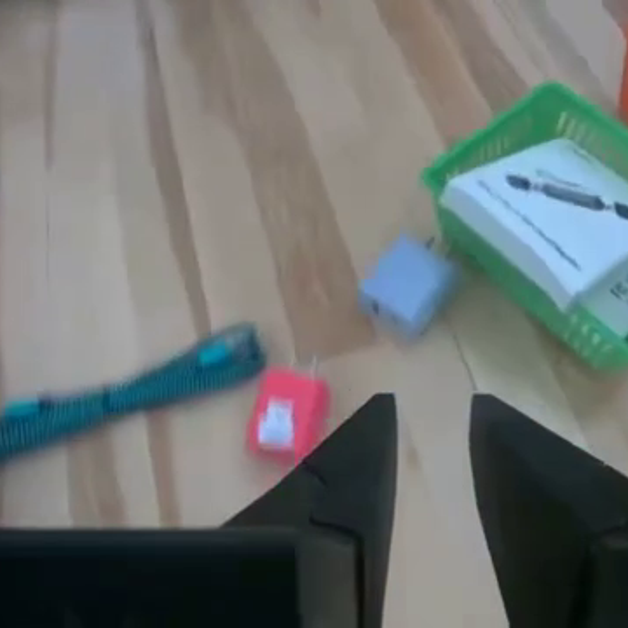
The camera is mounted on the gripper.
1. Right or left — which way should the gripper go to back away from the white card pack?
Left
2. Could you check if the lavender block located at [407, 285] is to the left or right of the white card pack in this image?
Left
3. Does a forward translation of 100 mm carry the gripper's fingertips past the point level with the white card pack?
No
